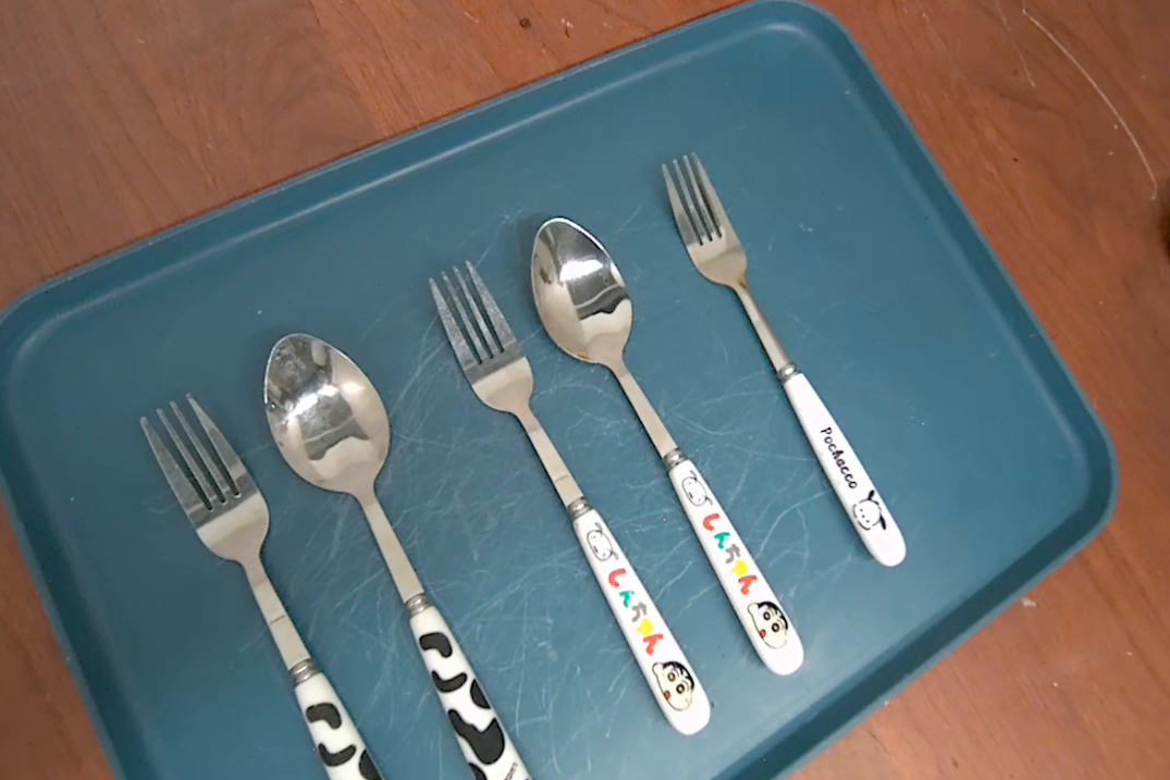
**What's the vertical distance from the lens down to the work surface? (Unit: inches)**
Around 11.0 in.

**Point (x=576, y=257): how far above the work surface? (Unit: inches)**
Around 1.0 in.

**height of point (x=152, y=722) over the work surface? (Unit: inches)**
Around 0.0 in.

